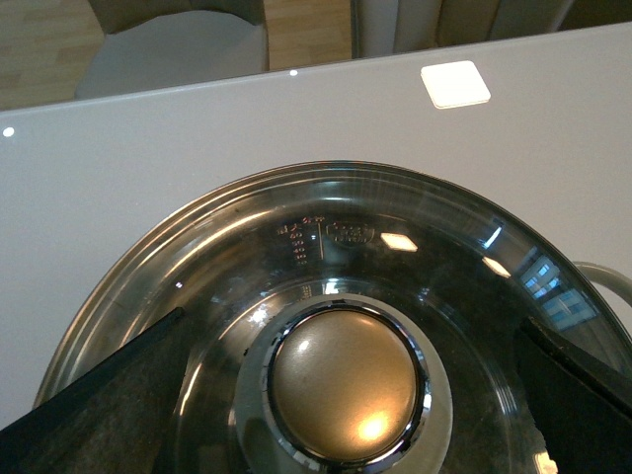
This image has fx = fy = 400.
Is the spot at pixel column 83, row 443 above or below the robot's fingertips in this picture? below
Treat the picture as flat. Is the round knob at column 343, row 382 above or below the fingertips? below
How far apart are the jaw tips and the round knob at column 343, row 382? ~16 millimetres
